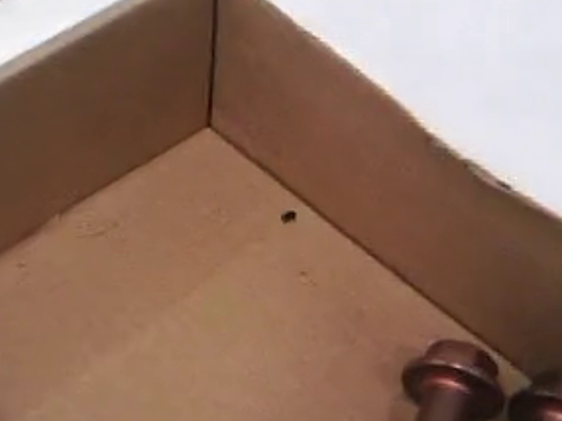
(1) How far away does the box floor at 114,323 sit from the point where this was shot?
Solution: That's 21.7 centimeters.
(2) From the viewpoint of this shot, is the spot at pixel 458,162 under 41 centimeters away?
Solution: Yes
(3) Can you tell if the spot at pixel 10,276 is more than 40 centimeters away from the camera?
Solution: No
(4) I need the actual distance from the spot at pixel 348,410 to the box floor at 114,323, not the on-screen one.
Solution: Estimated: 5.5 centimeters.
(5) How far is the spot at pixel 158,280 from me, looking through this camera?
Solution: The depth is 22.6 centimeters.
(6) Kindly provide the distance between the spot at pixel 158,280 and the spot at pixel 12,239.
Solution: My estimate is 3.6 centimeters.
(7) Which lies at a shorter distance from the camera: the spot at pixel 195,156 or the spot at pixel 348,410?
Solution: The spot at pixel 348,410 is nearer.
